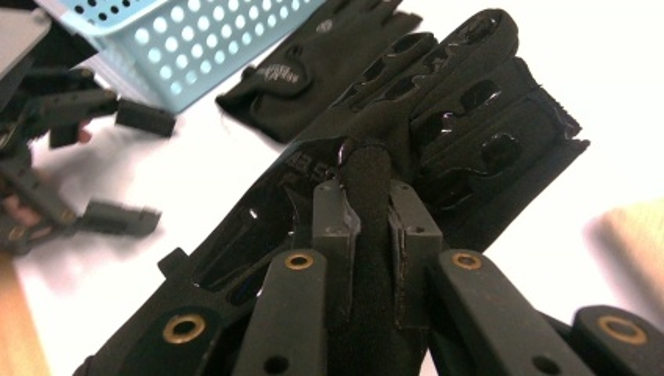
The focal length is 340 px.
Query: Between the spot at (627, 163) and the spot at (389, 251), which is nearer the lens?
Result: The spot at (389, 251)
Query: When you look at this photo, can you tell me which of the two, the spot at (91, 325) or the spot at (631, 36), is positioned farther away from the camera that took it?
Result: The spot at (631, 36)
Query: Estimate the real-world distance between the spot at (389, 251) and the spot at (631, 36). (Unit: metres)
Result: 0.299 m
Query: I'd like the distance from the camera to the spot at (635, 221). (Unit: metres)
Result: 0.159 m
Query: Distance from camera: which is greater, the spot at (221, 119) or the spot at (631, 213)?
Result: The spot at (221, 119)
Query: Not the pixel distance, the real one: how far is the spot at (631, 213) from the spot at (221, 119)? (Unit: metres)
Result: 0.268 m
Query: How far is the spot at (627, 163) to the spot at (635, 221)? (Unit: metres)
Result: 0.057 m
